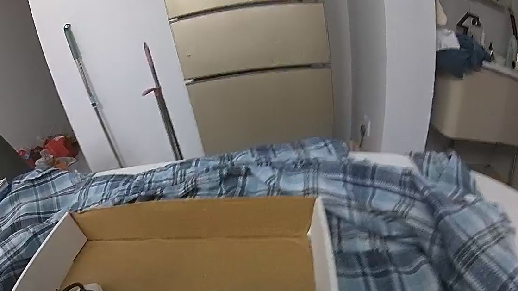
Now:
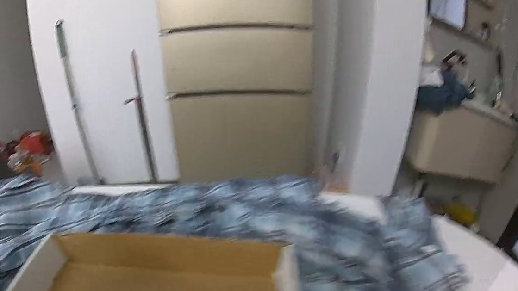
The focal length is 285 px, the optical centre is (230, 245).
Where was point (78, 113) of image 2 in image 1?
[98, 111]
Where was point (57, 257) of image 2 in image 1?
[75, 237]
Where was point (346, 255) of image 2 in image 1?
[383, 209]
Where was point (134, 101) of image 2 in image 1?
[153, 91]
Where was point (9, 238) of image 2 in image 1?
[30, 226]
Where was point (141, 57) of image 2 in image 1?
[153, 48]
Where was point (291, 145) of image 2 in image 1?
[316, 119]
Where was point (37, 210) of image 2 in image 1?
[57, 198]
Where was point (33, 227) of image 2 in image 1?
[54, 214]
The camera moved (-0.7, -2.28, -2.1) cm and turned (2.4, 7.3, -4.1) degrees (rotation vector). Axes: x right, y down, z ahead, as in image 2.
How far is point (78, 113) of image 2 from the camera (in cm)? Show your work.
In image 1: (98, 111)
Lens distortion: too large to triangulate
Depth by eye ~ 137.8 cm
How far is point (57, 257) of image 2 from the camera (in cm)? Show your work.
In image 1: (75, 237)
Lens distortion: too large to triangulate
Depth by eye ~ 26.0 cm
